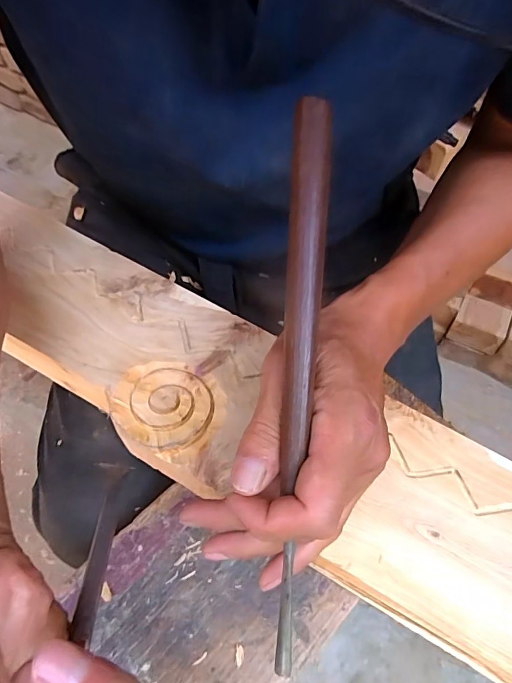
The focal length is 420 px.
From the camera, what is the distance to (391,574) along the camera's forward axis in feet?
0.701

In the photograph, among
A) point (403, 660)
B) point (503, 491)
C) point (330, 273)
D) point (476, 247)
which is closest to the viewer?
point (503, 491)

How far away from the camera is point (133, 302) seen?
13.00 inches

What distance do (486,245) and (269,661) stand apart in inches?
12.43

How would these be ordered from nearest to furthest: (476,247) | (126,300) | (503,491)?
(503,491) → (476,247) → (126,300)

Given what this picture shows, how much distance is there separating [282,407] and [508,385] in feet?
3.248

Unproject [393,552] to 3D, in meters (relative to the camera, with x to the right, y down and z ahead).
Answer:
(0.079, 0.121, 0.220)

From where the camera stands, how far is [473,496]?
0.793ft

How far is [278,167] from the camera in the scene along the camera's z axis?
28.3cm

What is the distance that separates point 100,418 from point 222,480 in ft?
0.436

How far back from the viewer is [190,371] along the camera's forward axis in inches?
11.54

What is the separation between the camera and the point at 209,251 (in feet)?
1.313

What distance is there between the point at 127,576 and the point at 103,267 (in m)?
0.232

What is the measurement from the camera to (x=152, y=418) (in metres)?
0.272

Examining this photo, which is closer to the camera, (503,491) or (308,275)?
(308,275)

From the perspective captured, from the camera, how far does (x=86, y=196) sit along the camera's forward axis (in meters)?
0.459

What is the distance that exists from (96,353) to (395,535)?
22.9 centimetres

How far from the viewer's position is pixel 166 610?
9.91 inches

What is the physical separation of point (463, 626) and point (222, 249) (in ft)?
1.080

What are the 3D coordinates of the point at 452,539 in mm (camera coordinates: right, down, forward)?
(115, 116, 223)

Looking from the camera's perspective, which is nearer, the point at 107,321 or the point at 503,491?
the point at 503,491

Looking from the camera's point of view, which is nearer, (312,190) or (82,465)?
(312,190)

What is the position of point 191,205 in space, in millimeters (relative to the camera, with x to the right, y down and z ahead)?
(-45, -94, 326)
